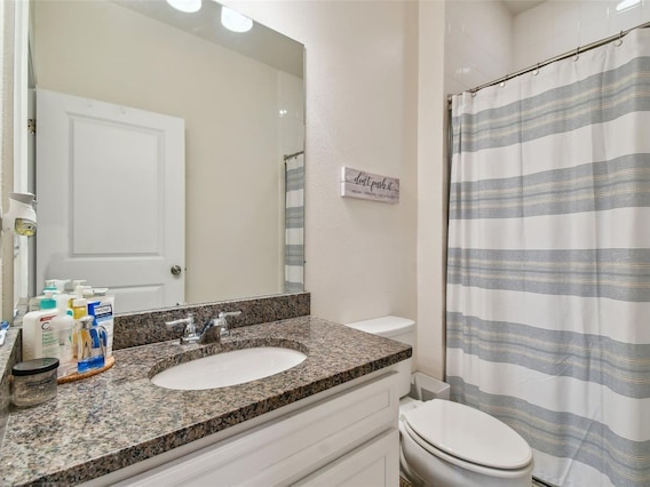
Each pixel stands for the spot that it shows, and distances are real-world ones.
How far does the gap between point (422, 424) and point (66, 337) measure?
1.15 meters

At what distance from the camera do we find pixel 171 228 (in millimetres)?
1065

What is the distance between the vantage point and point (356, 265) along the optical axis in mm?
1563

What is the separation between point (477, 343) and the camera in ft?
5.27

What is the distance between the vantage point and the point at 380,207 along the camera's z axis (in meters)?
1.67

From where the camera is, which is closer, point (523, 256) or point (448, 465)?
point (448, 465)

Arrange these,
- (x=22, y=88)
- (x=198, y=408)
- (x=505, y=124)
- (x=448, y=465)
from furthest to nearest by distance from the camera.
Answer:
(x=505, y=124) > (x=448, y=465) > (x=22, y=88) > (x=198, y=408)

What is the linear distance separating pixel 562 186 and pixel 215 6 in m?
1.59

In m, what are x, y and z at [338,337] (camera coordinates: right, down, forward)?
(0.04, 0.31, 1.03)

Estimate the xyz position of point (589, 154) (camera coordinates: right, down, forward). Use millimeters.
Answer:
(1115, -373, 1284)

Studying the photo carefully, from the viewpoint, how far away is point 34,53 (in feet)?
2.89

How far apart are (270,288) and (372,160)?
0.85 metres

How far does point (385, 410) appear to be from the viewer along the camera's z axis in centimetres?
87

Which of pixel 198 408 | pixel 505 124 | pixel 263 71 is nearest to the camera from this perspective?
pixel 198 408

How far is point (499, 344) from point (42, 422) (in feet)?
5.57

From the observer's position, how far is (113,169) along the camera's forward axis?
3.14ft

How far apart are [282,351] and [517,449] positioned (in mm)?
848

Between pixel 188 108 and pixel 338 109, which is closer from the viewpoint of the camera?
pixel 188 108

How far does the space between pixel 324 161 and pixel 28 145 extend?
3.24 feet

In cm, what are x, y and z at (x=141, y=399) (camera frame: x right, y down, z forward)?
(-36, 31, 63)

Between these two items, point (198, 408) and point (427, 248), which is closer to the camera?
point (198, 408)

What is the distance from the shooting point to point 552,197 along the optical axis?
139 cm

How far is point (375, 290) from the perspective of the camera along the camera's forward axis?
1647 millimetres
